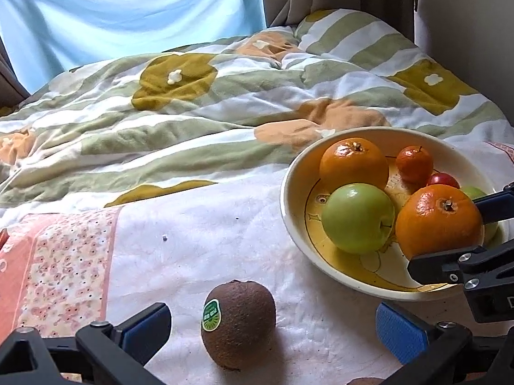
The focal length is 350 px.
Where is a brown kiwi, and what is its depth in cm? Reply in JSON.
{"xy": [238, 330], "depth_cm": 20.6}
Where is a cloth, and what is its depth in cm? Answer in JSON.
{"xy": [205, 240], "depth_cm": 30.2}
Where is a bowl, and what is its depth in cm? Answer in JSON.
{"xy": [296, 203], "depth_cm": 29.1}
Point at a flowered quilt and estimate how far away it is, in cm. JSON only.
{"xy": [168, 125], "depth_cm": 73.8}
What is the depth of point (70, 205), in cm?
64.2
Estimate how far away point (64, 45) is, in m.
1.12
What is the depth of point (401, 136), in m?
0.33
